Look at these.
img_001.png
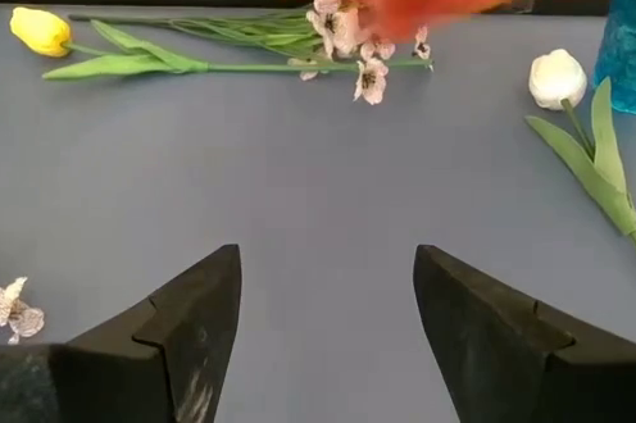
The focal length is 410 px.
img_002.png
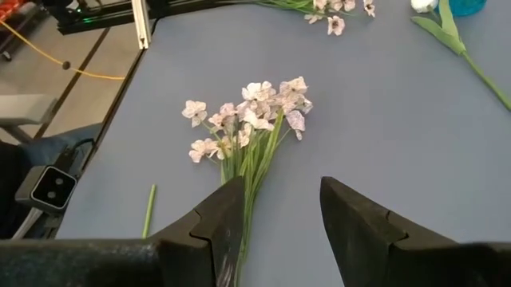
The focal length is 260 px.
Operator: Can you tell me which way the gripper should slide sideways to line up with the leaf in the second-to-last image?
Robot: Right.
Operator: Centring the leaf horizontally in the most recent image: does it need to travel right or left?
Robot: Left.
